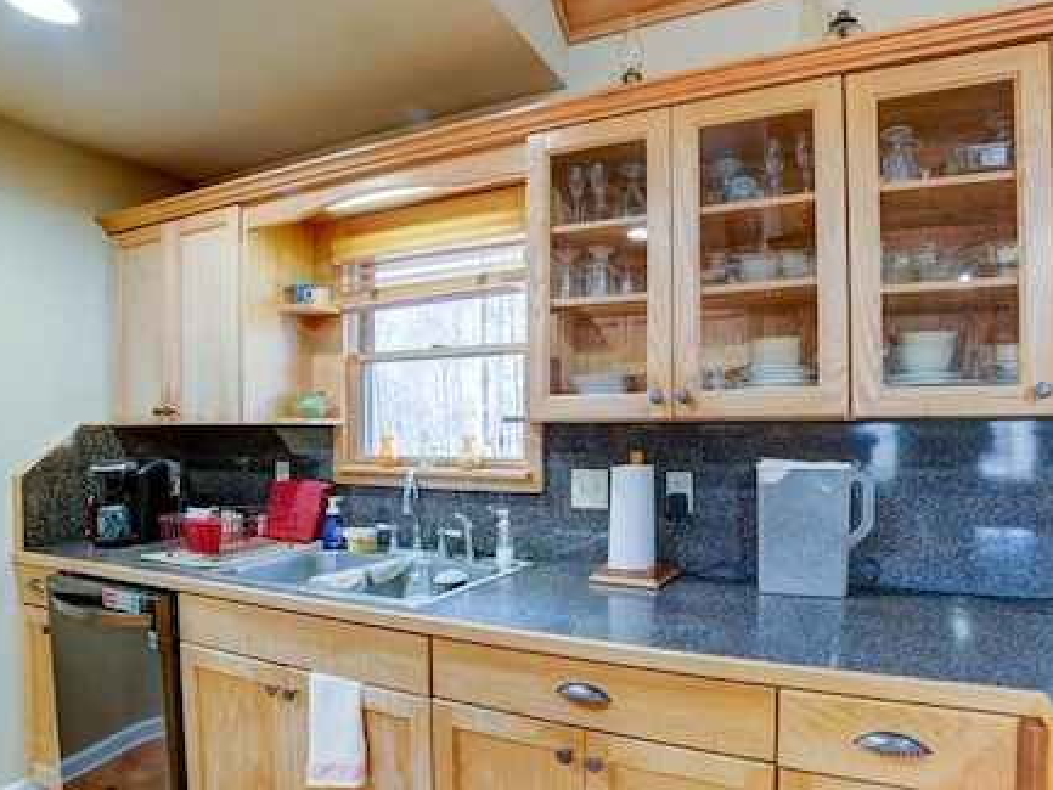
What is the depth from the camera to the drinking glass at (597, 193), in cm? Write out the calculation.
Edge pixels: (598, 161), (598, 219)
Physical size parallel to the image plane: about 15.9 cm
Apparent size = 219 - 161 = 58 px
Focal length: about 620 px
Distance = focal length * physical size / apparent size = 620 * 15.9 / 58 = 170.0 cm
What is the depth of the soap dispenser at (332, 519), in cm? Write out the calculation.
Edge pixels: (331, 494), (334, 550)
Physical size parallel to the image plane: about 19.5 cm
Apparent size = sqrt((334 - 331)^2 + (550 - 494)^2) = 56 px
Distance = focal length * physical size / apparent size = 620 * 19.5 / 56 = 215.9 cm
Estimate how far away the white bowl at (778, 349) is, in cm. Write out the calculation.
Edge pixels: (749, 352), (801, 351)
Physical size parallel to the image plane: about 12.3 cm
Apparent size = sqrt((801 - 749)^2 + (352 - 351)^2) = 52 px
Distance = focal length * physical size / apparent size = 620 * 12.3 / 52 = 146.7 cm
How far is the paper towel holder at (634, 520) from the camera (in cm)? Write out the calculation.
Edge pixels: (640, 449), (615, 587)
Physical size parallel to the image plane: about 36.7 cm
Apparent size = sqrt((640 - 615)^2 + (587 - 449)^2) = 140 px
Distance = focal length * physical size / apparent size = 620 * 36.7 / 140 = 162.5 cm
